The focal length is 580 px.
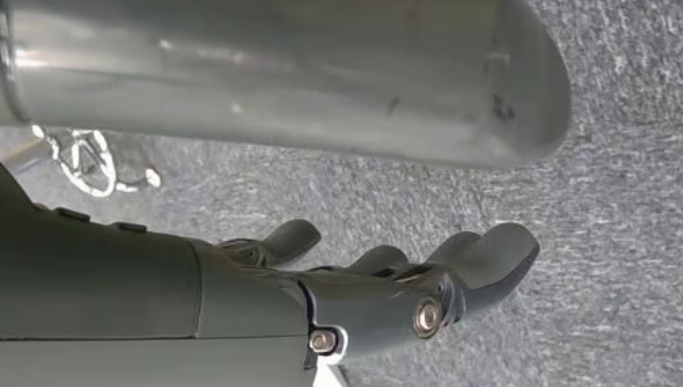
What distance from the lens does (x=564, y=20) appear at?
0.653 metres

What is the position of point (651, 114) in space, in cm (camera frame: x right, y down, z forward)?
(35.6, -9.1, 64.9)

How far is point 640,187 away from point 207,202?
999 mm

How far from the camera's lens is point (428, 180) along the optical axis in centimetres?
93.1

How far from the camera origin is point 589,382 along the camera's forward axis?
95.1cm

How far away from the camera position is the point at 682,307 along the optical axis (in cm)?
76.4

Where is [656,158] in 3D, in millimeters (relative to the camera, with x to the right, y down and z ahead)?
(376, -41, 674)

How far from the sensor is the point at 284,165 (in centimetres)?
114.6

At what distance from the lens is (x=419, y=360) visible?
122.8cm

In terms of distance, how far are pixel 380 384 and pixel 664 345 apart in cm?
72.6

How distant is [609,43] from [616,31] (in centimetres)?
1.6

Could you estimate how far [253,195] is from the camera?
1.276 metres

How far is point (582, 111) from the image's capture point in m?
0.701

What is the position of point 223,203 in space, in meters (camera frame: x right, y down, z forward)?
(-0.273, 0.023, 1.375)

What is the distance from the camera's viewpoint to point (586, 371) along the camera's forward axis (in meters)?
0.944

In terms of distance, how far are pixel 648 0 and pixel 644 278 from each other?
380 millimetres

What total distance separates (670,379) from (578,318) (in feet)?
0.504
